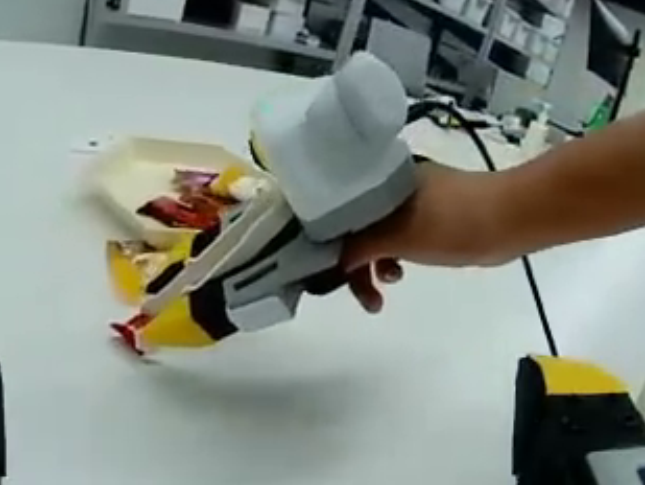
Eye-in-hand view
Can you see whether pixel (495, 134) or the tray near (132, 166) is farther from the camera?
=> Pixel (495, 134).
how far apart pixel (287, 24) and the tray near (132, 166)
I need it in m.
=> 2.425 m.
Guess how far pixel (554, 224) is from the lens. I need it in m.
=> 0.227 m.
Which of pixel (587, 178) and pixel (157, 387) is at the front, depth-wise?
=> Pixel (587, 178).
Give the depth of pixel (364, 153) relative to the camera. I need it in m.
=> 0.199 m.
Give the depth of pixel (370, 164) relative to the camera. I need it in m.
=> 0.203 m.
